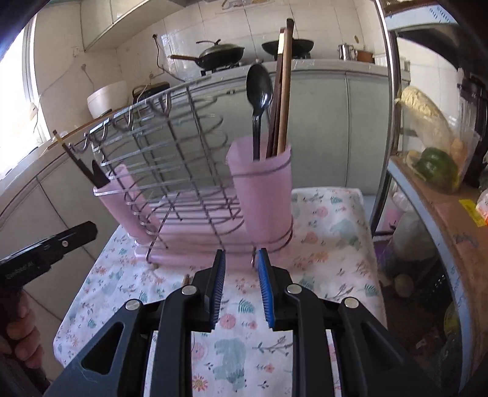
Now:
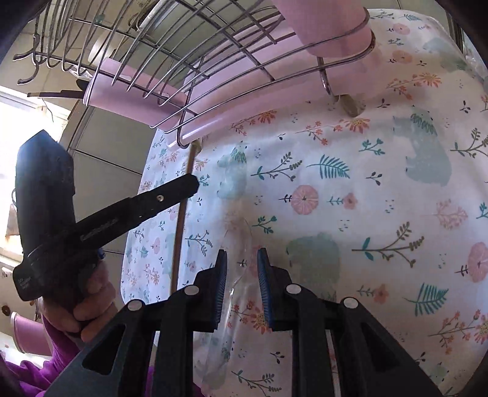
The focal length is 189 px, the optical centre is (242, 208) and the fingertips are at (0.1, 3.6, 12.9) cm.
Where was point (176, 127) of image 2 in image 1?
[147, 246]
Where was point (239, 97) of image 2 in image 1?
[198, 249]
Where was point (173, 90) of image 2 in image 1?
[154, 217]
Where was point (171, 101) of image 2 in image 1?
[150, 224]
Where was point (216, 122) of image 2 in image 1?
[179, 259]
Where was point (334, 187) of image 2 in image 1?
[245, 317]
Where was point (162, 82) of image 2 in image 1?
[151, 209]
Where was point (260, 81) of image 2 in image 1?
[214, 245]
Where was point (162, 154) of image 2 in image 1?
[122, 252]
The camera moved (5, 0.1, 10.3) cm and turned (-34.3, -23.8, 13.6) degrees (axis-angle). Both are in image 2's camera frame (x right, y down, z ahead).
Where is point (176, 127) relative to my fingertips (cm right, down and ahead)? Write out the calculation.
Same point in image 1: (147, 246)
Lens distortion: large, but it mostly cancels out here
Corrected for the turn = (147, 246) rotated by (34.3, 23.8, -13.6) degrees = (229, 141)
Shift in x = 229 - 176 = 53 px
Pixels from centre = 229 - 242 = -13 px
Depth = (focal length * move right - pixels from centre * move ahead) / shift = (189 * 5 - (-13) * 10.3) / 53 = (945 - (-133.9)) / 53 = 1078.9 / 53 = 20.4 cm
Right of the camera ~ -8.1 cm
Down from the camera ~ -9.8 cm
Offset = (right, down, depth) - fingertips = (-8.1, -9.8, 20.4) - (0.1, 3.6, 12.9) = (-8.2, -13.4, 7.5) cm
If I closed now, would that point be between the fingertips? no
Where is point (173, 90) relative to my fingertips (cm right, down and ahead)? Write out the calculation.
Same point in image 1: (154, 217)
Lens distortion: too large to triangulate
Depth ~ 19.0 cm
Right of the camera ~ -8.7 cm
Down from the camera ~ -14.7 cm
Offset = (right, down, depth) - fingertips = (-8.7, -14.7, 19.0) - (0.1, 3.6, 12.9) = (-8.8, -18.3, 6.1) cm
If I closed now, would that point be between the fingertips? no
